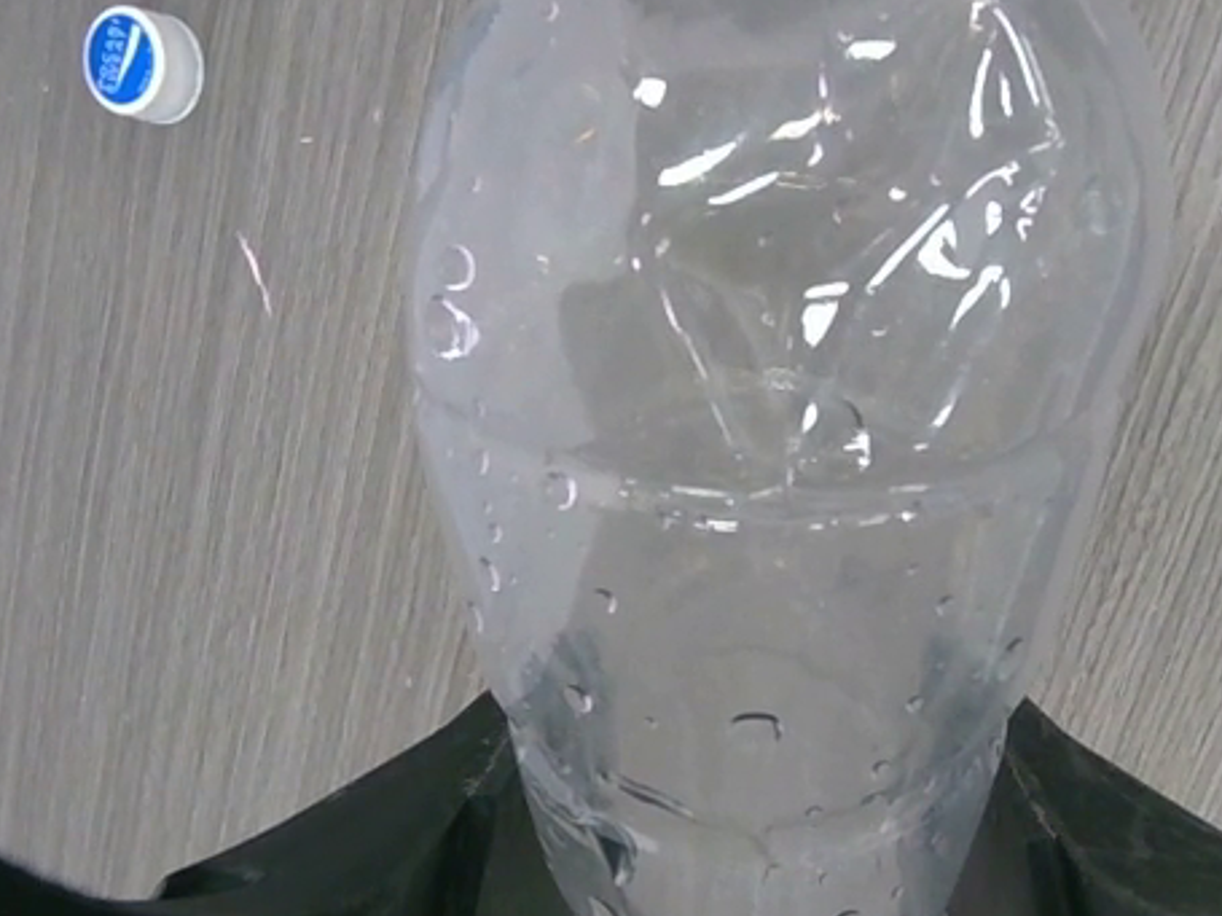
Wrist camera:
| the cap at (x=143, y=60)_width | 3 cm |
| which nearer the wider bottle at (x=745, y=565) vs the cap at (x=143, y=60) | The wider bottle |
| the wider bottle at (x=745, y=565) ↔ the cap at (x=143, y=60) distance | 33 cm |
